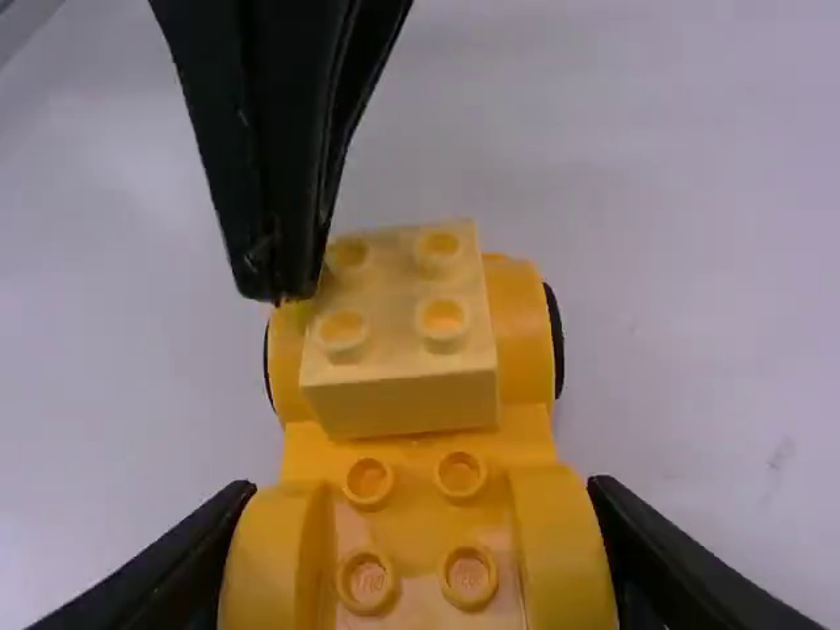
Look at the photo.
gripper-frame up/down to the yellow chassis seen at (421, 454): Up: 0.4 inches.
